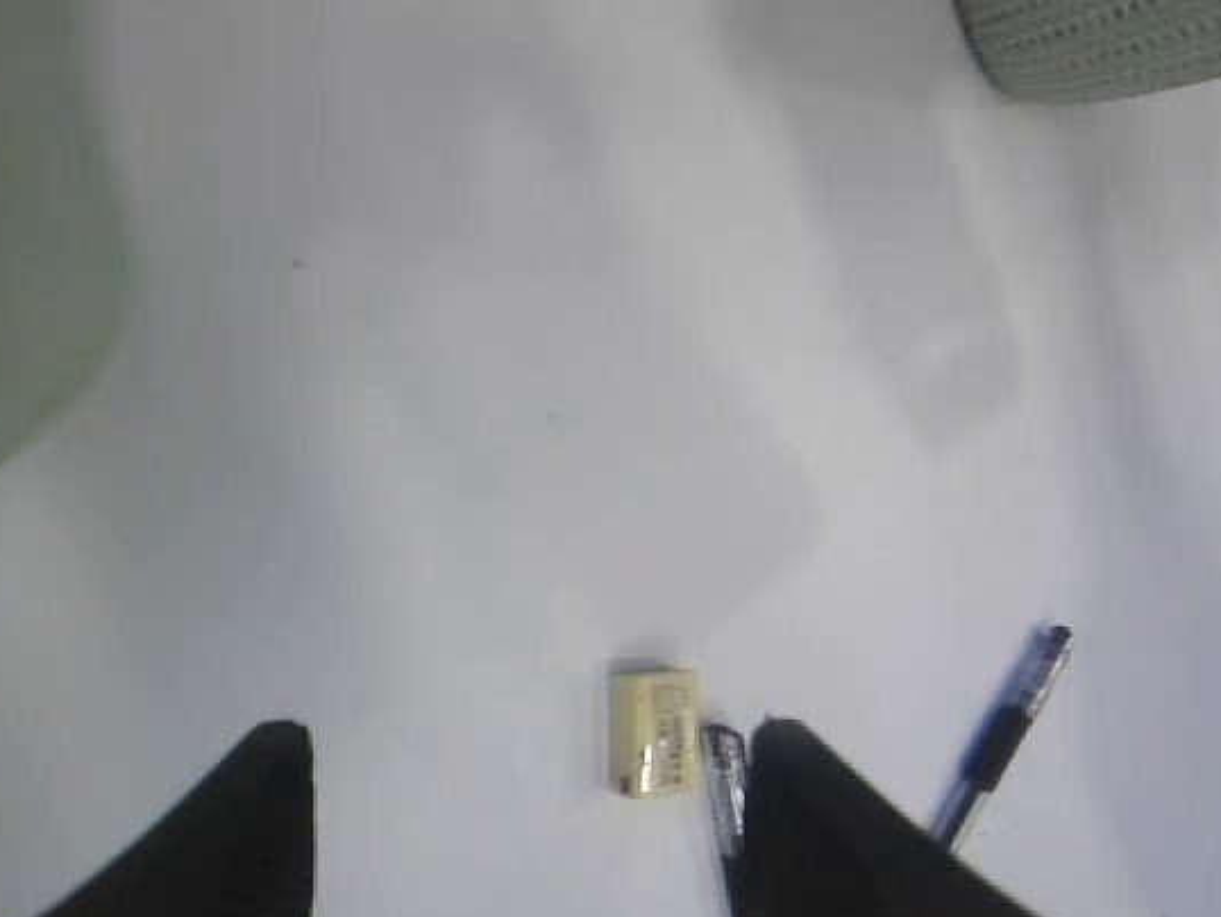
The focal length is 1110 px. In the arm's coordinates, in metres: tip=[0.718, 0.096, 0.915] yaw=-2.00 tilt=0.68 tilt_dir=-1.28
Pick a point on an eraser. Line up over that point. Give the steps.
Eraser: pixel (652, 725)
Spot straight below the gripper: (183, 685)
Offset right in the image: about 0.121 m
Offset up in the image: about -0.015 m
Image right, in the arm's axes = (cos(yaw), sin(yaw)) = (cos(-2.00), sin(-2.00)) = (-0.416, -0.909)
Image up, in the arm's axes = (-sin(yaw), cos(yaw)) = (0.909, -0.416)
Move = offset right * image right + offset up * image up = 0.121 * (-0.416, -0.909) + (-0.015) * (0.909, -0.416) = (-0.064, -0.104) m
New position = tip + move = (0.718, 0.096) + (-0.064, -0.104) = (0.654, -0.008) m
Length of the move = sqrt((-0.064)^2 + (-0.104)^2) = 0.122 m
Already lined up (within 0.02 m)? 0.122 >= 0.02, so no
